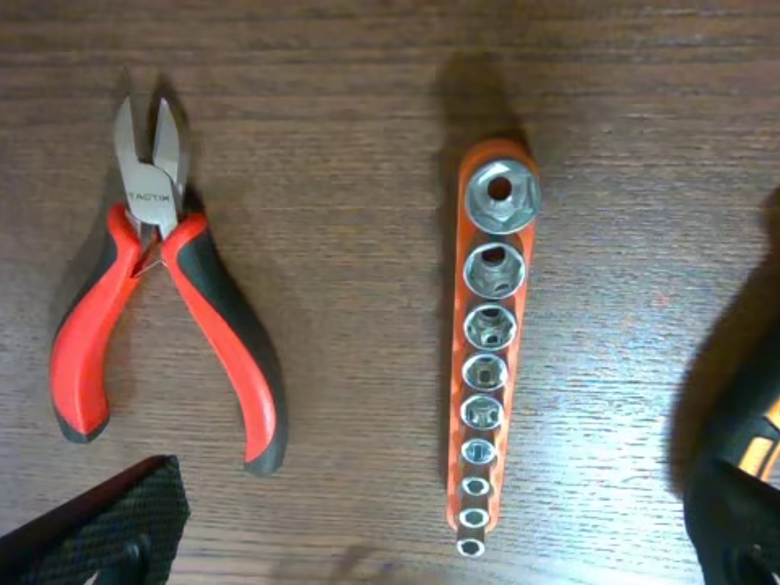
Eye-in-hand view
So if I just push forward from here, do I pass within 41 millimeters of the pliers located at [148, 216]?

No.

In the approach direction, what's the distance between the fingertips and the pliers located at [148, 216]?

5.3 centimeters.

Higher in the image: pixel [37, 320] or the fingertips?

Pixel [37, 320].

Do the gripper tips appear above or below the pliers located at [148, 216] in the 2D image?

Below.

